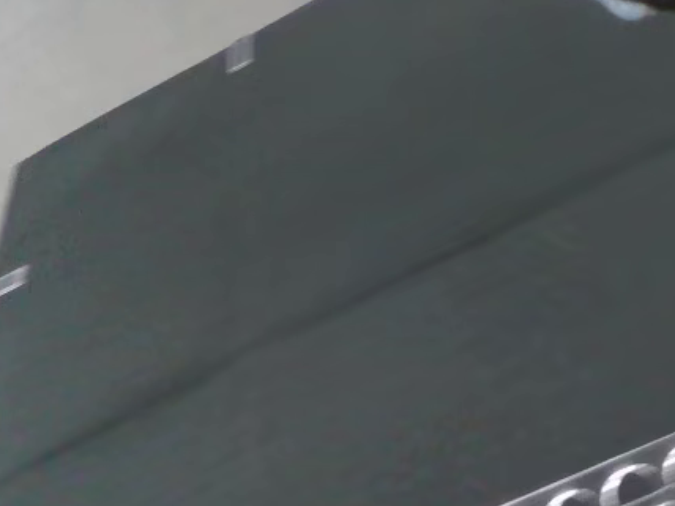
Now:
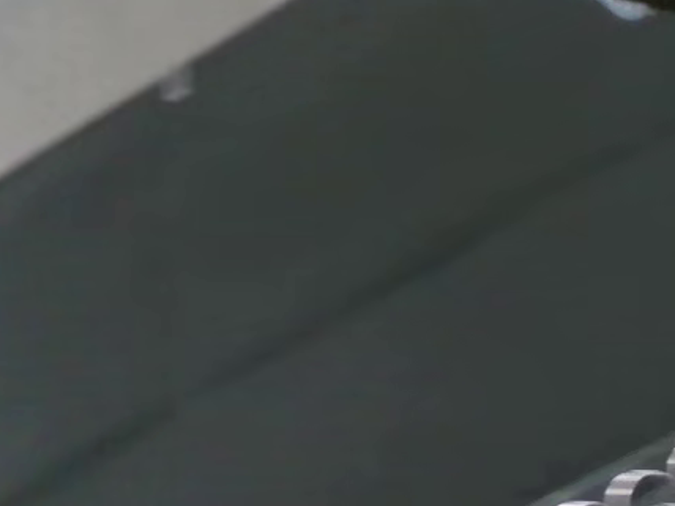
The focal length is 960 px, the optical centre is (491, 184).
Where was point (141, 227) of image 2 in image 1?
[201, 189]
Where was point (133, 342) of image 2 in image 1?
[185, 298]
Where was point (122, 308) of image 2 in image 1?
[177, 264]
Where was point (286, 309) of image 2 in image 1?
[334, 274]
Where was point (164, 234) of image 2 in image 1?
[223, 196]
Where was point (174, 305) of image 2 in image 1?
[227, 264]
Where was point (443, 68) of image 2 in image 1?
[506, 49]
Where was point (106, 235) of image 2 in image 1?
[167, 195]
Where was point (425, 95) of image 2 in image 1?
[486, 74]
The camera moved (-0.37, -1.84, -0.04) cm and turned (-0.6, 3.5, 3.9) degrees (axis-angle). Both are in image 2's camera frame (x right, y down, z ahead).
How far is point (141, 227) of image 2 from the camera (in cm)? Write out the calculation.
In image 1: (201, 189)
Lens distortion: small
Without the rotation = (201, 189) rotated by (0.6, -3.5, -3.9) degrees = (136, 201)
Shift in y = 201 - 227 = -26 px
Pixels from centre = 201 - 184 = 17 px
Depth = (focal length * move down - pixels from centre * move ahead) / shift = (960 * (-1.84) - 17 * (-0.04)) / (-26) = (-1766.4 - (-0.68)) / (-26) = -1765.72 / (-26) = 67.9 cm
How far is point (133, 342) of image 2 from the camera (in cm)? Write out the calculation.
In image 1: (185, 298)
Lens distortion: small
Without the rotation = (185, 298) rotated by (0.6, -3.5, -3.9) degrees = (128, 313)
Shift in y = 313 - 342 = -29 px
Pixels from centre = 313 - 184 = 129 px
Depth = (focal length * move down - pixels from centre * move ahead) / shift = (960 * (-1.84) - 129 * (-0.04)) / (-29) = (-1766.4 - (-5.16)) / (-29) = -1761.24 / (-29) = 60.7 cm
